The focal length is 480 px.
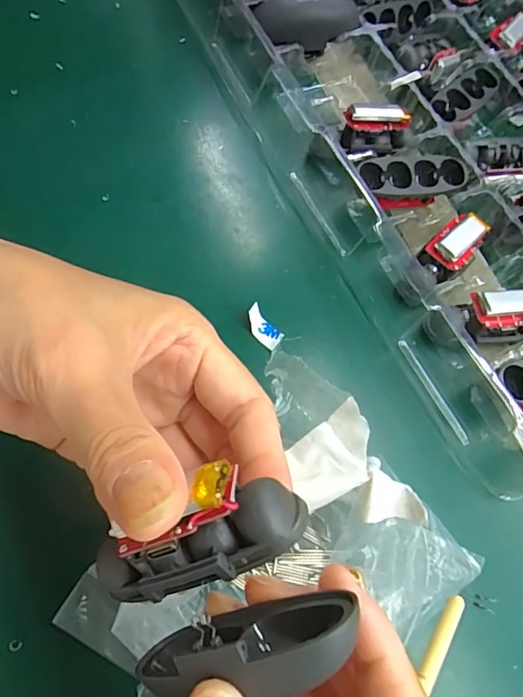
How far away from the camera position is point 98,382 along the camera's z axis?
12.7 centimetres

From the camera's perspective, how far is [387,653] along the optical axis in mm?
116

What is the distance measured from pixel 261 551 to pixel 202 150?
24.0 centimetres

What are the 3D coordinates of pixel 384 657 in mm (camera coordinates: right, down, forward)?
(30, 75, 116)

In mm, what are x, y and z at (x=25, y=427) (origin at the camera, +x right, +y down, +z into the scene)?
(-84, 28, 170)

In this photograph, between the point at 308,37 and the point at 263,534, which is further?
the point at 308,37

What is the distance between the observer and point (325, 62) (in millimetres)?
310

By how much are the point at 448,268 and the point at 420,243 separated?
31mm

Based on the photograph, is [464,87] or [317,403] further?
[464,87]

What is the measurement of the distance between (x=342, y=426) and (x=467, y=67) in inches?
10.06

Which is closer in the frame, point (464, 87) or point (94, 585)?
point (94, 585)

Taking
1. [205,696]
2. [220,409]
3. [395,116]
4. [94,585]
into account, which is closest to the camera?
[205,696]

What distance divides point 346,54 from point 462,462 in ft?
0.869

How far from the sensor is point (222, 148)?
29.0 cm

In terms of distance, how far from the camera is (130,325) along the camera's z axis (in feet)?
0.501

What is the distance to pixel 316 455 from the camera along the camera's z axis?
0.188 meters

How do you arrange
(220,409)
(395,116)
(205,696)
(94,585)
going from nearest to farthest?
(205,696), (220,409), (94,585), (395,116)

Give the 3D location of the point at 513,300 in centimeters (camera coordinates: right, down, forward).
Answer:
(12.5, -2.4, 23.8)

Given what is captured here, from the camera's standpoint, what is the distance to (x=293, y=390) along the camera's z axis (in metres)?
0.201

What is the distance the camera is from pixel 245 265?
0.887 feet

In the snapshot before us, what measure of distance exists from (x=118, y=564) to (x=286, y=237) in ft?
0.626

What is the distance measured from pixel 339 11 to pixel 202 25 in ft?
0.280

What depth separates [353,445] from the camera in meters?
0.187
